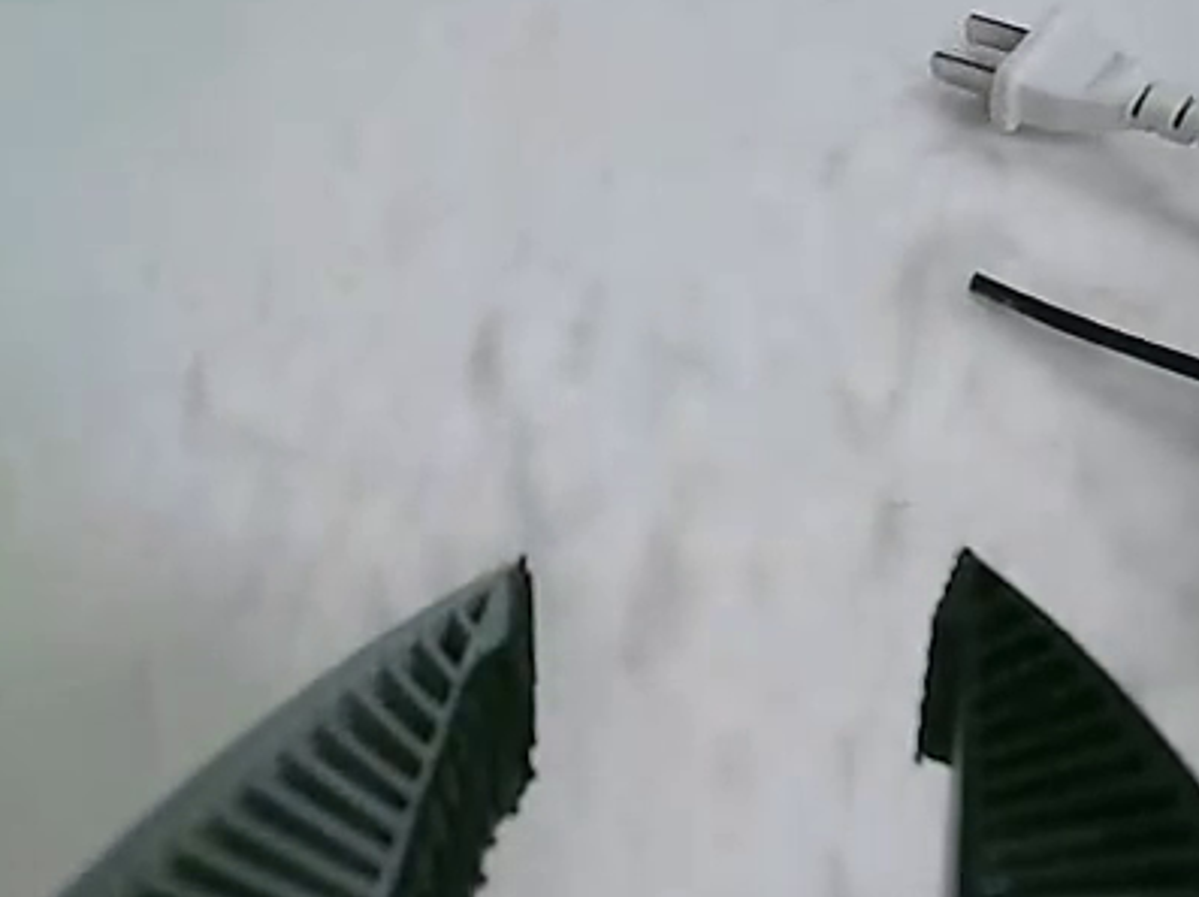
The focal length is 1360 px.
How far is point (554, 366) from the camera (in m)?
0.234
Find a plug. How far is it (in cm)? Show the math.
Pixel: (1052, 77)
Edge pixels: (1074, 130), (1081, 21)
Size in the image = sqrt((1081 - 1074)^2 + (130 - 21)^2) = 109 px
Physical size: about 1.9 cm
Depth = focal length * physical size / size in the image = 1360 * 1.9 / 109 = 23.7 cm
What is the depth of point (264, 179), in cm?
26.1
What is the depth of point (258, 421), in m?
0.233
